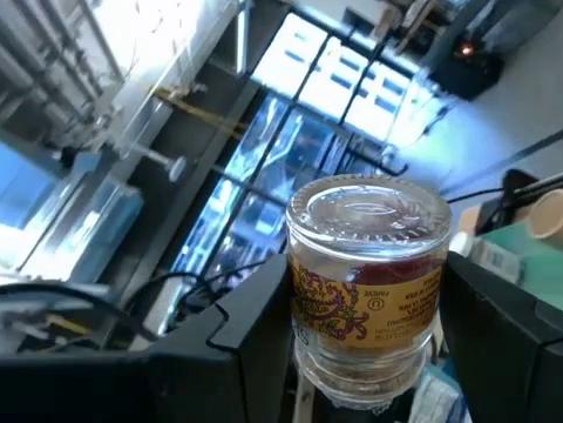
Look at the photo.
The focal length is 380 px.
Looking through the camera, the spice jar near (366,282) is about 8.5 cm away.
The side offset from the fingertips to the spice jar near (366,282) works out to 0.4 cm left.
